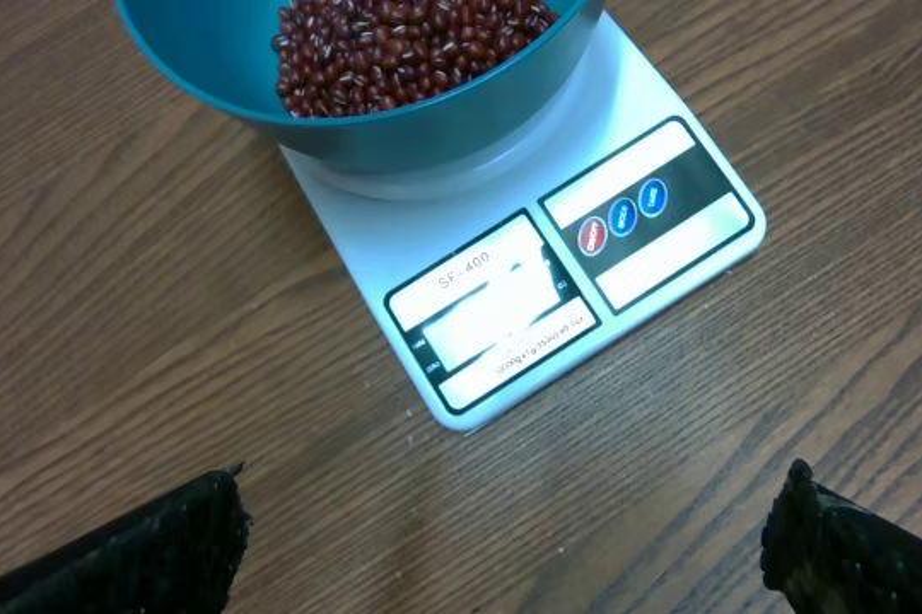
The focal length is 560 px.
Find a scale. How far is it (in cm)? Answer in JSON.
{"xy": [519, 249], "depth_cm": 21.9}
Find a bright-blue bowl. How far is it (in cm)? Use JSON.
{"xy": [204, 36], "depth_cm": 19.7}
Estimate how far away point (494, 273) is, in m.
0.218
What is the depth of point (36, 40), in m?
0.301
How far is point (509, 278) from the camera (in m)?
0.217
